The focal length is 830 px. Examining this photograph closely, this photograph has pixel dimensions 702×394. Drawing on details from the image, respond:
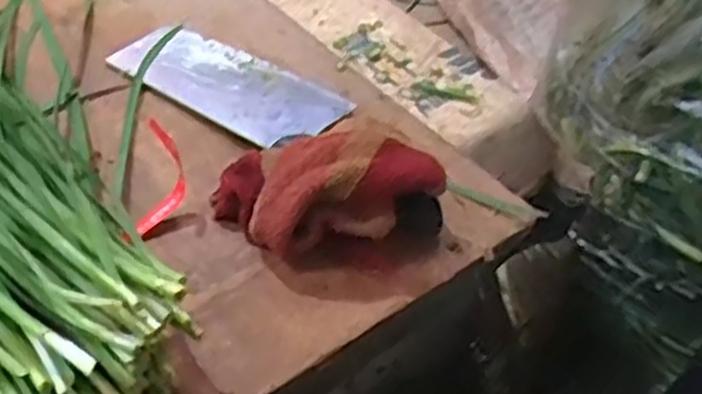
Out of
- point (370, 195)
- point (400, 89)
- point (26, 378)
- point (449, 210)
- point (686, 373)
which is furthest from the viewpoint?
point (686, 373)

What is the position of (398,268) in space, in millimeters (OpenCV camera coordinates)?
(28, 43, 496)

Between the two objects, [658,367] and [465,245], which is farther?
[658,367]

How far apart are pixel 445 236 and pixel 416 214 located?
0.023m

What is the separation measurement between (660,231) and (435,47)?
23.8 cm

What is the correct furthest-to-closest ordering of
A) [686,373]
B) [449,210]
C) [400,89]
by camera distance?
1. [686,373]
2. [400,89]
3. [449,210]

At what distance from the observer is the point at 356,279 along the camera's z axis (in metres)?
0.489

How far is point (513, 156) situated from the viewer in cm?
64.7

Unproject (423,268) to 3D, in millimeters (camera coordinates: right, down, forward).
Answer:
(44, 43, 501)

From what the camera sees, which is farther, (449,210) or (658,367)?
(658,367)

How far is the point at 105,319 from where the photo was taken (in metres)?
0.386

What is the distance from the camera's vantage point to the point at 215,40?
0.654 m

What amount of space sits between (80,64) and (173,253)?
0.210 metres

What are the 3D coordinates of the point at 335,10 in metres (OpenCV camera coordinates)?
(-0.013, -0.164, 0.723)

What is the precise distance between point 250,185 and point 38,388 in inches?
7.18

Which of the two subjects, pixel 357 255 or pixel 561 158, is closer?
pixel 357 255

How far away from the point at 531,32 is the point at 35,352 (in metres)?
1.120

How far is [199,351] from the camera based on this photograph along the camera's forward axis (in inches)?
17.63

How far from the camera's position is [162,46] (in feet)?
2.105

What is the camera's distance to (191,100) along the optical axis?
0.593 m

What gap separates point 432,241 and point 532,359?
358mm

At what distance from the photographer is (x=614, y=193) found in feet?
2.322

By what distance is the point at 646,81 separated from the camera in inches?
26.94
